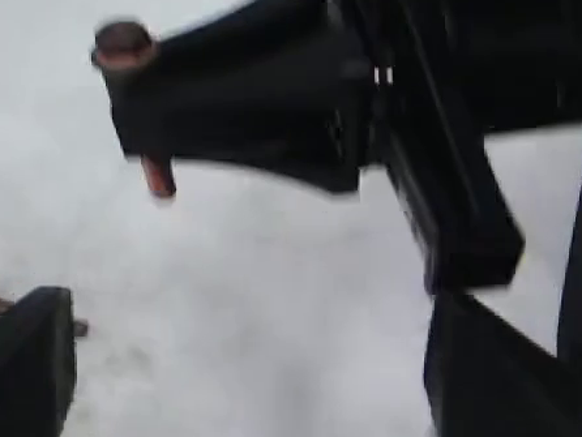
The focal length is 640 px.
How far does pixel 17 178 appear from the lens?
16.12 inches

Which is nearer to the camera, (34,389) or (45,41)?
(34,389)

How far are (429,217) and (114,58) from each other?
0.314ft

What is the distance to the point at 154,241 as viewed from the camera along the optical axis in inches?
15.72

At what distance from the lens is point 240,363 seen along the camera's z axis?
357mm

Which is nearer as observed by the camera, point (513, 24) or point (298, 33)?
point (513, 24)

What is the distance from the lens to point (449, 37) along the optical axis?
6.53 inches

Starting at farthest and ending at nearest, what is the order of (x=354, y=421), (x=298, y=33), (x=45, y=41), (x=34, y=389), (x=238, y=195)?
1. (x=45, y=41)
2. (x=238, y=195)
3. (x=354, y=421)
4. (x=298, y=33)
5. (x=34, y=389)

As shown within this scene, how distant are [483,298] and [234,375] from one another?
172 mm

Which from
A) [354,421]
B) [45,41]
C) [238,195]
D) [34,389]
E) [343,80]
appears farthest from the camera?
[45,41]

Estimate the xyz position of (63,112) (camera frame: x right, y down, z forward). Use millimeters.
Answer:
(-168, -78, 461)

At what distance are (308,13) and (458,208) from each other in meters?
0.08

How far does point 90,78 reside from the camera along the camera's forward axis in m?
0.49

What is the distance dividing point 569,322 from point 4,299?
0.33 metres

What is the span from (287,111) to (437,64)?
0.136ft

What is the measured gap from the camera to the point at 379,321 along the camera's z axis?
39.7cm

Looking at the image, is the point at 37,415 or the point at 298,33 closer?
the point at 37,415

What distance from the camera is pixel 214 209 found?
16.88 inches

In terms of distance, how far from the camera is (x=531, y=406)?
87 millimetres

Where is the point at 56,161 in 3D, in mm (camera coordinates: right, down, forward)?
(-159, -39, 428)

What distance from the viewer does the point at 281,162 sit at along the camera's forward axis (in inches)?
7.35

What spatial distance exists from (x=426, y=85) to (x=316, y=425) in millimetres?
231

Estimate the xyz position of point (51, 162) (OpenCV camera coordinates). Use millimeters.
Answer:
(-162, -38, 426)
